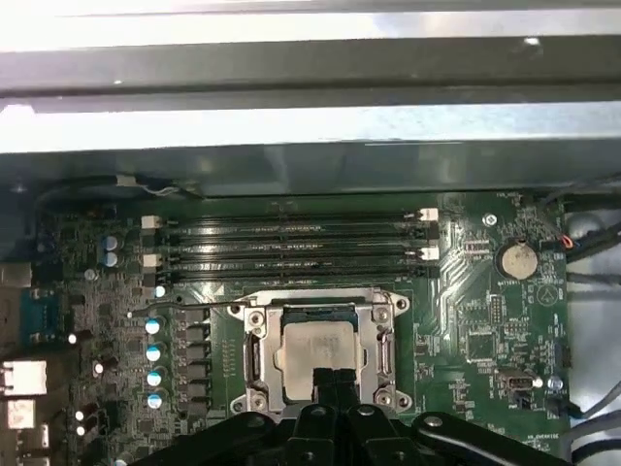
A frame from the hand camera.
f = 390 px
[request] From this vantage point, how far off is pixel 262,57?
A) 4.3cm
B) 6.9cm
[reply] B
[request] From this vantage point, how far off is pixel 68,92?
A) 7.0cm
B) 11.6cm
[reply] A
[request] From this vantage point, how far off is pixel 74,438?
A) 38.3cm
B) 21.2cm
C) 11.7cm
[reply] B
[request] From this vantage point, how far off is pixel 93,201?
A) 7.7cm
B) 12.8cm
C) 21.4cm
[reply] C
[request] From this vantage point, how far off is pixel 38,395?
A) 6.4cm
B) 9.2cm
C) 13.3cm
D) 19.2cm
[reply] D
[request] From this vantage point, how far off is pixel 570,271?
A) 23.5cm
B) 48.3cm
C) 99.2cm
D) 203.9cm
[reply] A
